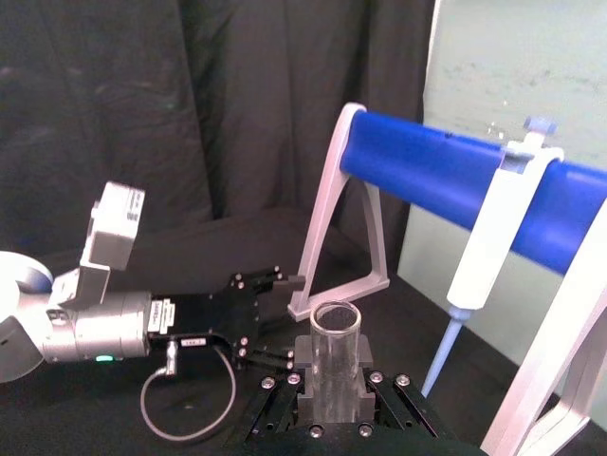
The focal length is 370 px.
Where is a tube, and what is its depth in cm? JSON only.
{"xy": [334, 318], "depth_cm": 14.0}
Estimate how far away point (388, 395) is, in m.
0.130
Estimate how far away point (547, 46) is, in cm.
60.6
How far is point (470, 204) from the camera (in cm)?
30.3
